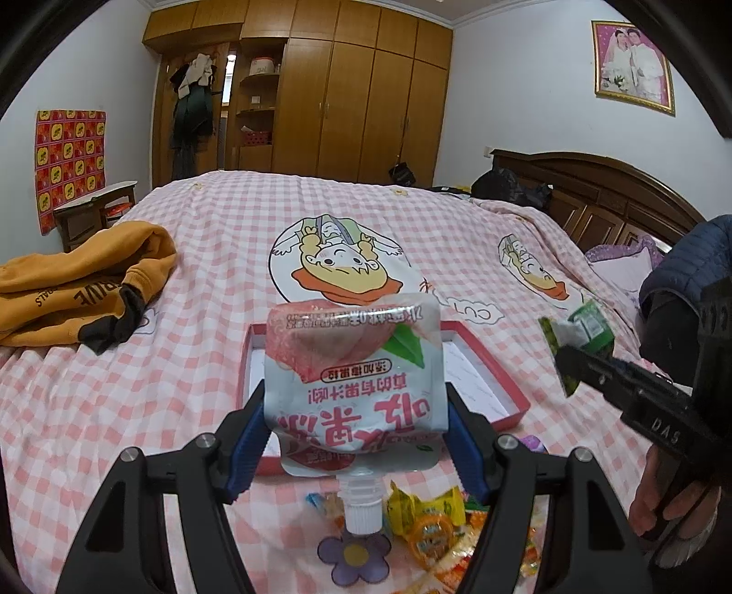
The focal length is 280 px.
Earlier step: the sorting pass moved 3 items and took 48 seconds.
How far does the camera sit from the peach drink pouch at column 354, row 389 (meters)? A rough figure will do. 0.09
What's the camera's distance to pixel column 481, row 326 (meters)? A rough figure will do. 0.43
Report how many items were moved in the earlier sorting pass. The earlier sorting pass moved 3 items.
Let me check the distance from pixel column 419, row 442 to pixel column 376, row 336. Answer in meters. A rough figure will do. 0.04
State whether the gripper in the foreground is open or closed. Partly open, around an item
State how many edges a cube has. A cube has 12 edges.
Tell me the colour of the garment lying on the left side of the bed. The garment is mustard yellow with some black parts.
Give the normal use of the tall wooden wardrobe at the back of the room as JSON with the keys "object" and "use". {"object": "wardrobe", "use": "storing clothes"}
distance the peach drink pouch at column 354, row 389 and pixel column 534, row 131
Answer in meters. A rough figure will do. 2.14
